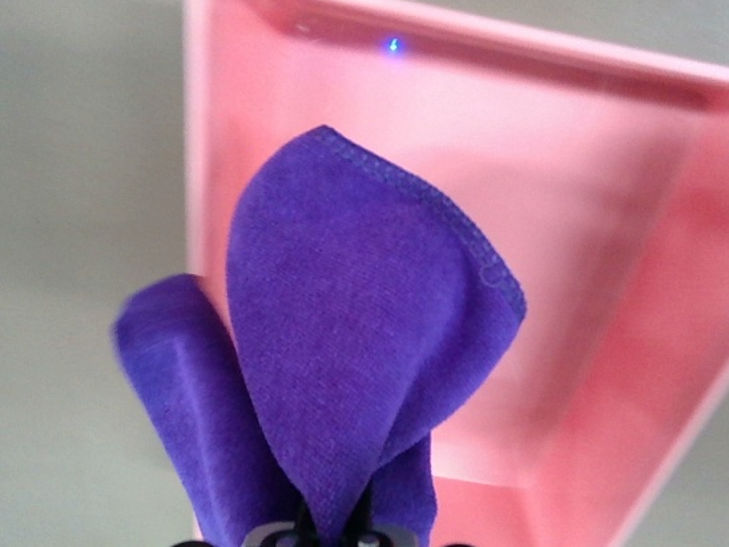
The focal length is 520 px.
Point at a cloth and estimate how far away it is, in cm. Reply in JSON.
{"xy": [375, 306], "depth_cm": 14.5}
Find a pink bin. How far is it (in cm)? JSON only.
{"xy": [629, 177], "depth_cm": 28.4}
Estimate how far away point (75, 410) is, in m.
0.393
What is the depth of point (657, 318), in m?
0.283
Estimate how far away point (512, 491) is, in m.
0.409
